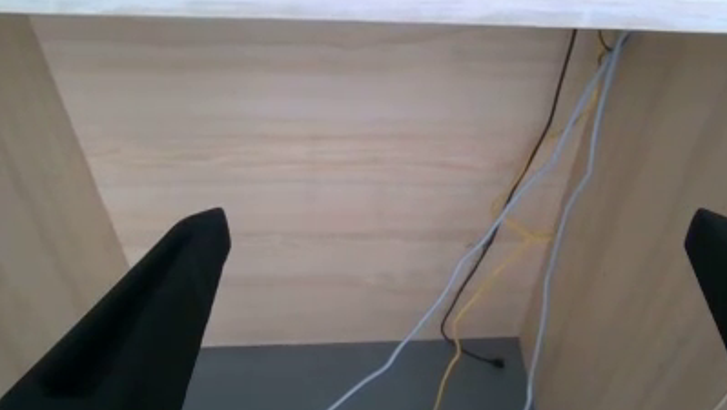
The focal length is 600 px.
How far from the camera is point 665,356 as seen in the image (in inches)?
24.15

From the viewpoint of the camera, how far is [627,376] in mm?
695

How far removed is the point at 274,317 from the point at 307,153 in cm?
37.3

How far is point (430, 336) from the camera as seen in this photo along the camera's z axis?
1121 mm

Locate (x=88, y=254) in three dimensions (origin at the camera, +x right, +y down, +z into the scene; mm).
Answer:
(-354, 67, 812)

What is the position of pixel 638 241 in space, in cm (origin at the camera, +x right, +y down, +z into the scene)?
(32.0, 4.3, 67.5)

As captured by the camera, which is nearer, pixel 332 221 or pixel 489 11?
pixel 489 11

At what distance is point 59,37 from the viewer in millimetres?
720

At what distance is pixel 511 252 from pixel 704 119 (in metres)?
0.453

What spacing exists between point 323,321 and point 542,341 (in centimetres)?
38.9

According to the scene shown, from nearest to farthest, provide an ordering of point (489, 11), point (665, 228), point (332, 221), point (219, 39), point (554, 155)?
point (489, 11) < point (665, 228) < point (219, 39) < point (554, 155) < point (332, 221)

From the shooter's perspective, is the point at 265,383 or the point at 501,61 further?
the point at 265,383

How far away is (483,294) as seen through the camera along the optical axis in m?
1.041

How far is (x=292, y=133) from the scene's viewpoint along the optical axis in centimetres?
81.9

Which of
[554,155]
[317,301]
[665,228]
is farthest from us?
[317,301]

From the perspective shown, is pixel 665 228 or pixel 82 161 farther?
pixel 82 161

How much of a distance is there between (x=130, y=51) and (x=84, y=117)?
0.114 meters

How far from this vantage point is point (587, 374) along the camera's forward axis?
2.655 ft

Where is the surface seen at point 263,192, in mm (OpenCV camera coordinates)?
(-141, -14, 885)

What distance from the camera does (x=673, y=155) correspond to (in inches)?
23.82

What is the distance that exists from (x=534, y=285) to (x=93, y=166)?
0.704 meters

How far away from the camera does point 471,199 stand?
901 mm

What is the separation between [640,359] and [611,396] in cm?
9.9
